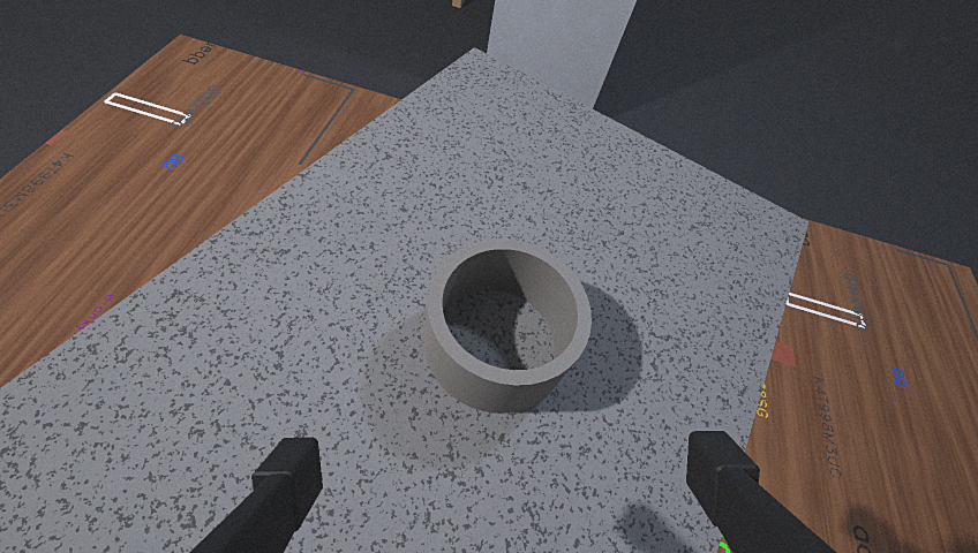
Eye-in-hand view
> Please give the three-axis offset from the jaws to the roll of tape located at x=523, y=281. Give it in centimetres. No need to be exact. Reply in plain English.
2 cm right, 1 cm up and 19 cm forward from the fingertips.
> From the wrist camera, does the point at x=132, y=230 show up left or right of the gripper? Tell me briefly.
Should be left.
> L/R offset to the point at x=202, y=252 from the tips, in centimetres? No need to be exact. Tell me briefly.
Just about 19 cm left.
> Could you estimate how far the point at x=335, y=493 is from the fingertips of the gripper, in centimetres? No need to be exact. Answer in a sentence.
I estimate 16 cm.
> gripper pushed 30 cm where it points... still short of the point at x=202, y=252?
no
